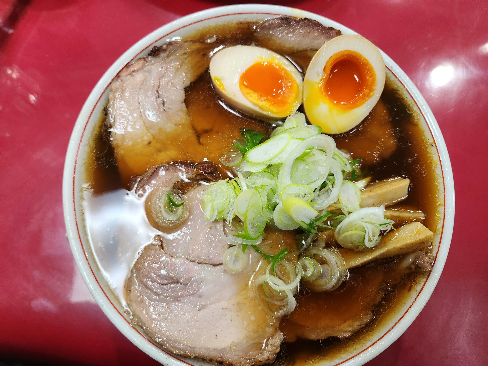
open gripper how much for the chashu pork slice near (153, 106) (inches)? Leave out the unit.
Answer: 2.1
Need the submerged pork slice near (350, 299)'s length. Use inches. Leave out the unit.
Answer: 3.4
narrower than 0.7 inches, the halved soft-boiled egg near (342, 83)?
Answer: no
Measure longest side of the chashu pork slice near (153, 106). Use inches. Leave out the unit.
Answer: 3.3
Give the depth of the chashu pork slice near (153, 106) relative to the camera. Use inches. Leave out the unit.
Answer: 7.3
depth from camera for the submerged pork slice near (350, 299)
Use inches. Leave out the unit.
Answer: 6.9
